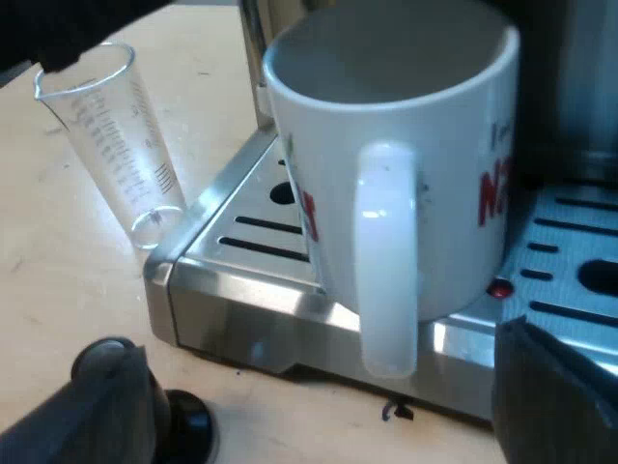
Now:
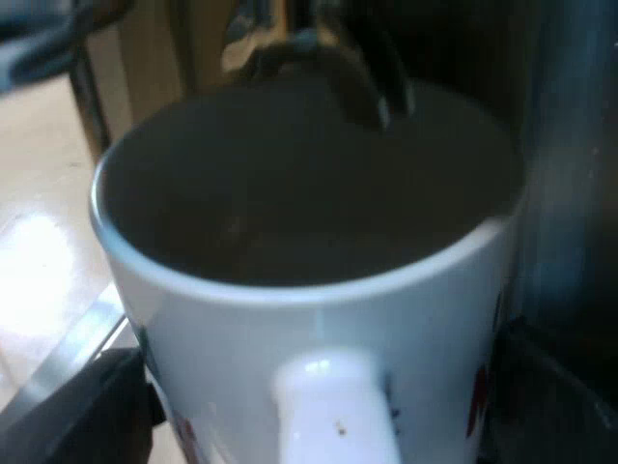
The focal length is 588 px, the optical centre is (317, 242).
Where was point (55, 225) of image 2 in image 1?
[197, 113]
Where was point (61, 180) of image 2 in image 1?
[196, 82]
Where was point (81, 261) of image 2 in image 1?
[220, 137]
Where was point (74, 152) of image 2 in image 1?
[203, 61]
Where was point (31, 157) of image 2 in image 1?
[170, 65]
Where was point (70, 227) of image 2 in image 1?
[209, 114]
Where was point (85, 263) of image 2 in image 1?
[223, 138]
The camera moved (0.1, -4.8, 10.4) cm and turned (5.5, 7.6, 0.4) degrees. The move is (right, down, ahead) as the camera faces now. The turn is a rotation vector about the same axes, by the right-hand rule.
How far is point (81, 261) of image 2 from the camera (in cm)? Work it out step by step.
Same point in image 1: (220, 137)
Lens distortion: small
Corrected for the turn = (220, 137) rotated by (-5.5, -7.6, -0.4) degrees = (139, 193)
Parallax in y = 193 − 261 = -68 px
Pixels from centre = 193 − 242 = -49 px
Depth = (focal length × move down − pixels from centre × move ahead) / parallax = (588 × (-4.8) − (-49) × 10.4) / (-68) = (-2822.4 − (-509.6)) / (-68) = -2312.8 / (-68) = 34.0 cm
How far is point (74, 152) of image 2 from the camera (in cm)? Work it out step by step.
Same point in image 1: (203, 61)
Lens distortion: small
Corrected for the turn = (203, 61) rotated by (-5.5, -7.6, -0.4) degrees = (122, 117)
Parallax in x = 122 − 74 = 48 px
Pixels from centre = 122 − 317 = -195 px
Depth = (focal length × move right − pixels from centre × move ahead) / parallax = (588 × 0.1 − (-195) × 10.4) / 48 = (58.8 − (-2028)) / 48 = 2086.8 / 48 = 43.5 cm
